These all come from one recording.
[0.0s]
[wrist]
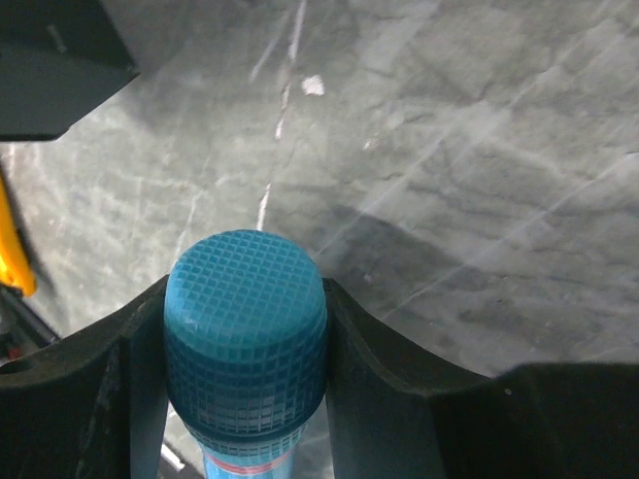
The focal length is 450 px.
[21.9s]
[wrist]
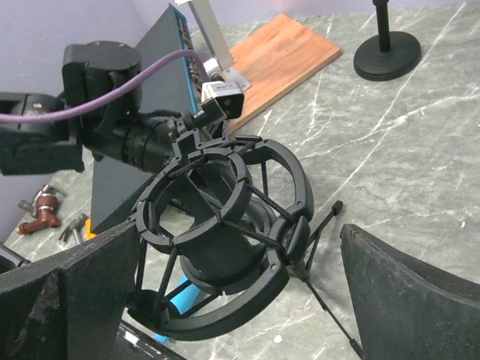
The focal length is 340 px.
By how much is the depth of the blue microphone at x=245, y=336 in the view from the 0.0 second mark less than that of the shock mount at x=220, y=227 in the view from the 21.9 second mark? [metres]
0.039m

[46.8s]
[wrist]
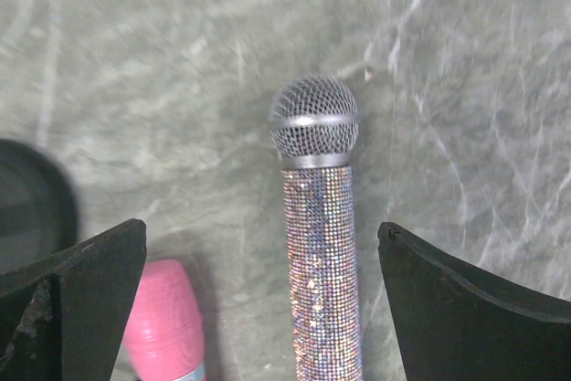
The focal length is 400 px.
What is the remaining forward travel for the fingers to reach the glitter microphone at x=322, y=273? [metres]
0.018m

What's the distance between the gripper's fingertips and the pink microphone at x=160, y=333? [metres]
0.107m

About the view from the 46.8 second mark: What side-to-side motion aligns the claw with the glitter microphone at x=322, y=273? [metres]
Right: 0.031m

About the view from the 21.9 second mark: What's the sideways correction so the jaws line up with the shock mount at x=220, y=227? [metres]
Left: 0.008m

